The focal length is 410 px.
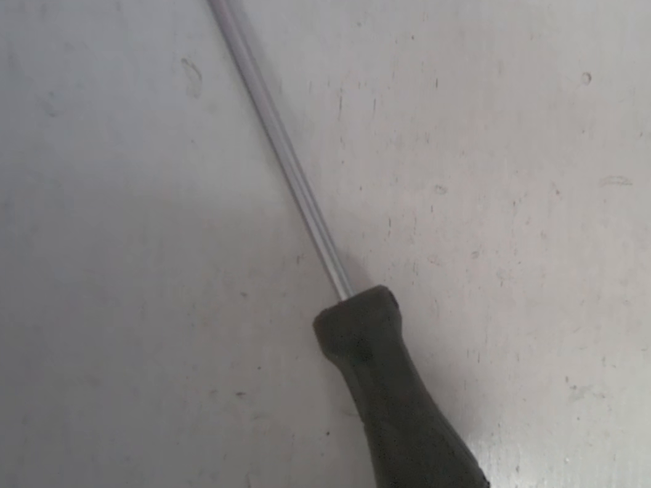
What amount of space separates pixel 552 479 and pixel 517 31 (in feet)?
0.419

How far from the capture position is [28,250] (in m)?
0.108

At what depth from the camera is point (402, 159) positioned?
113 millimetres

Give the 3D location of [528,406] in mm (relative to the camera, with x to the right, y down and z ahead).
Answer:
(60, 45, 110)

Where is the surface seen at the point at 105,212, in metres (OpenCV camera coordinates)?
(-0.048, -0.006, 0.109)

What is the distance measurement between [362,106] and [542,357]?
0.280ft

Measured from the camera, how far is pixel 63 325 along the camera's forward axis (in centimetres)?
10.7

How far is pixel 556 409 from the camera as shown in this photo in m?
0.111

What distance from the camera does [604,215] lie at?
0.382 feet

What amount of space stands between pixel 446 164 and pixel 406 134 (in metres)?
0.014

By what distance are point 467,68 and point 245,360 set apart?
9.6cm

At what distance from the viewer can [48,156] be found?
4.31 inches

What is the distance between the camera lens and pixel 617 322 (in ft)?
0.374

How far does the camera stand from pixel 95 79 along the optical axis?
11.1cm

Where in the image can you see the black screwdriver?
(417, 456)
